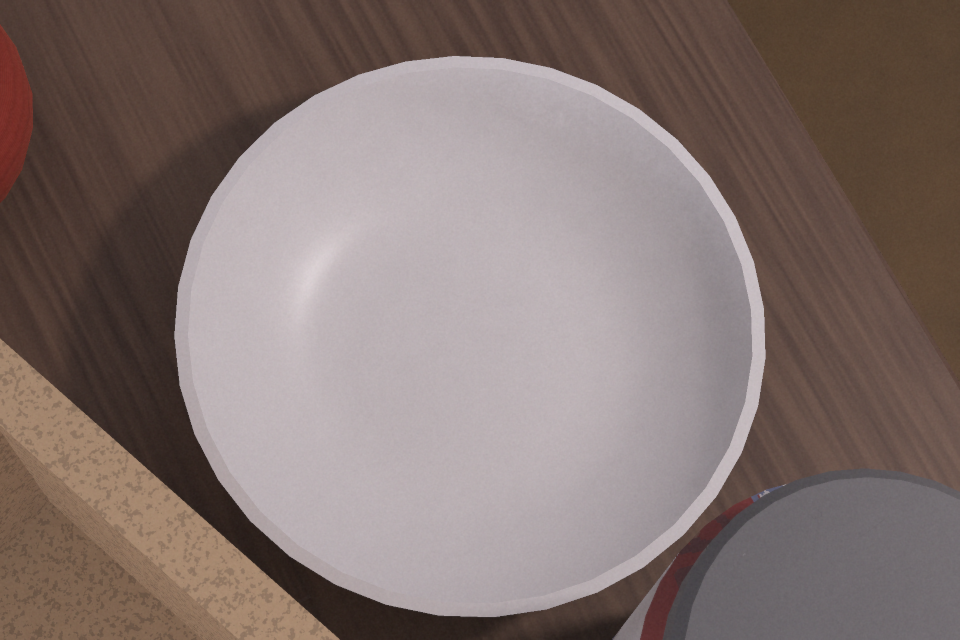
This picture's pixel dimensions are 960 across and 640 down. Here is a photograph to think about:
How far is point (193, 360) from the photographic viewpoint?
0.416 meters

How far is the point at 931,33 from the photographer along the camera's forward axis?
1.176 metres

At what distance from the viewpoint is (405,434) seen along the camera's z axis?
1.434ft

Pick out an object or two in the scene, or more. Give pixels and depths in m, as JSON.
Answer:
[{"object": "bowl", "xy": [470, 336], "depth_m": 0.446}]

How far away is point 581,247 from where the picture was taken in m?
0.453

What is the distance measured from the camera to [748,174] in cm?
46.8

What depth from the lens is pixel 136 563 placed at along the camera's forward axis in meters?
0.385

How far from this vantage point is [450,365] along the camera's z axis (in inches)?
17.45

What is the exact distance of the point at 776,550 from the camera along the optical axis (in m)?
0.301

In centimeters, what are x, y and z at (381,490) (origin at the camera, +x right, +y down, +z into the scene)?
(-2.3, 3.9, 43.1)

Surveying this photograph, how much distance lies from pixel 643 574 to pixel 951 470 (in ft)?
0.259

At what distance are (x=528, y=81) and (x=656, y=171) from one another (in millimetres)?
37

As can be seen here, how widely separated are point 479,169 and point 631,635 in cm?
15.6

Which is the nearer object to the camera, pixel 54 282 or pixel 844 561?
pixel 844 561

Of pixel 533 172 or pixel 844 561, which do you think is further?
pixel 533 172

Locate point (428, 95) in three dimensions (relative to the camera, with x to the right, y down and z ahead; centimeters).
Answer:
(-1.2, -5.4, 44.6)

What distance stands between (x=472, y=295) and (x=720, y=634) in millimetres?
168
